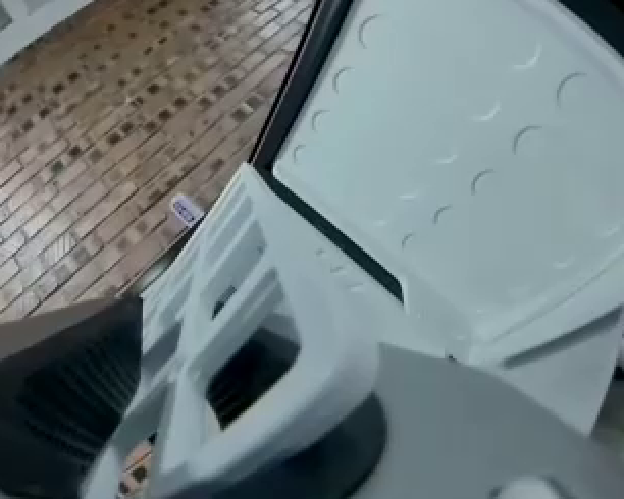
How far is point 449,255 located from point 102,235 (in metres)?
0.80

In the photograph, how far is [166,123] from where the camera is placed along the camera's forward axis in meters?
0.84

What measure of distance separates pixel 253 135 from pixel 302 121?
60.2 cm

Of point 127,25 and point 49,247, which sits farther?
point 127,25

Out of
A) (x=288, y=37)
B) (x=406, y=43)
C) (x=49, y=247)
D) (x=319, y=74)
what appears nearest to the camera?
(x=406, y=43)

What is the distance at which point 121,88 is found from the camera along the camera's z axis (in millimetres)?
818

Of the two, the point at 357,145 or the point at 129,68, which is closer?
the point at 357,145

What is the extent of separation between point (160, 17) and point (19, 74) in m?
0.67

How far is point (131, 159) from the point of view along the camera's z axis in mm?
791

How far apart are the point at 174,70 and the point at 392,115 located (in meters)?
0.93

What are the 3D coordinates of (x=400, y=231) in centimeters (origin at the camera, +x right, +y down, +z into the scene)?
(11.1, -2.0, 41.8)

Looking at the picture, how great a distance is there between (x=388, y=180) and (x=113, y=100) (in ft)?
3.11

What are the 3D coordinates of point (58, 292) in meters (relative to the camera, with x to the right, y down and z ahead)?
(-0.658, 0.165, 0.669)

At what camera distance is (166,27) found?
0.92 m

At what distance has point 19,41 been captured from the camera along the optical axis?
0.71 m

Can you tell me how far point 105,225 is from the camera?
2.417 ft

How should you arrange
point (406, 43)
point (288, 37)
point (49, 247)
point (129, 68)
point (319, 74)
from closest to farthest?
1. point (406, 43)
2. point (319, 74)
3. point (49, 247)
4. point (129, 68)
5. point (288, 37)

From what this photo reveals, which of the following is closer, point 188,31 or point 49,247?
point 49,247

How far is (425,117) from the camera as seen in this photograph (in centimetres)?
31.3

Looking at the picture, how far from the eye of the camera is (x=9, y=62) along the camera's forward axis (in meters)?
0.69

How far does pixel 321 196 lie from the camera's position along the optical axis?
17.04 inches

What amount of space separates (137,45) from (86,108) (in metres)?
0.35

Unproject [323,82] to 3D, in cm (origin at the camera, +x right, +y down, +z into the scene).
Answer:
(2.3, -18.2, 32.6)
